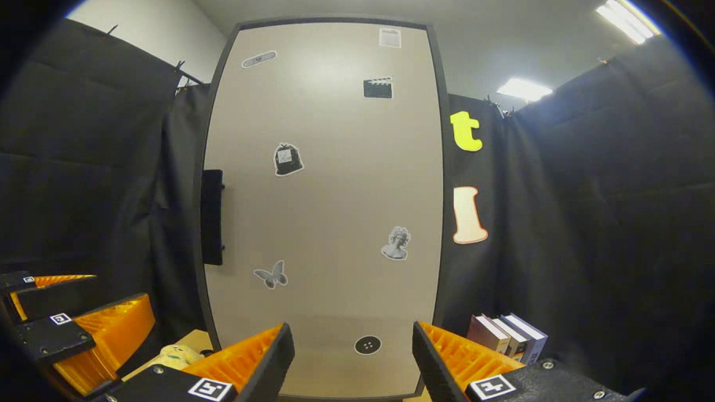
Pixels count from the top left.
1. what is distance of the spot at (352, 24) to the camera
37.0 centimeters.
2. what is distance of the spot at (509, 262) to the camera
100.0 centimeters.
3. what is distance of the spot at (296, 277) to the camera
33.7 centimeters.
